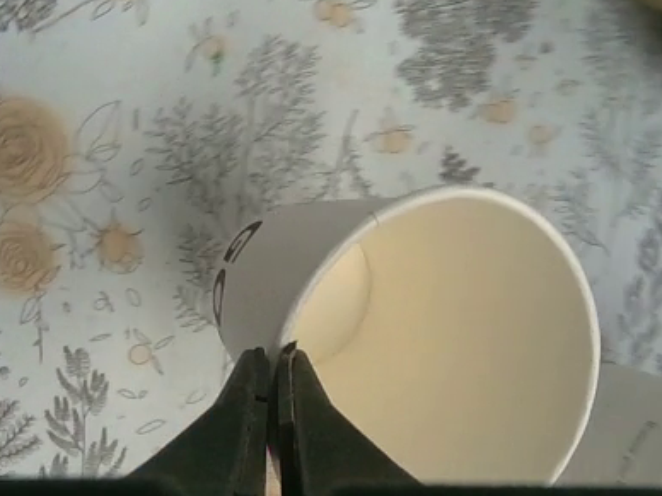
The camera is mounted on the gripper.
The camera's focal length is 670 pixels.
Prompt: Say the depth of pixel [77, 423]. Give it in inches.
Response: 11 in, roughly.

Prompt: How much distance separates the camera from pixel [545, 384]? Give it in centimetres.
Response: About 18 cm from the camera.

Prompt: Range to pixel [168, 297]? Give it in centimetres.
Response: Estimated at 28 cm.

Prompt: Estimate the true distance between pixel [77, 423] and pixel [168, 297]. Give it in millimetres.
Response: I'd say 67 mm.

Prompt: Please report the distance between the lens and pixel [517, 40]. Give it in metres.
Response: Maybe 0.33 m.

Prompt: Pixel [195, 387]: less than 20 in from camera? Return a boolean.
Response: True

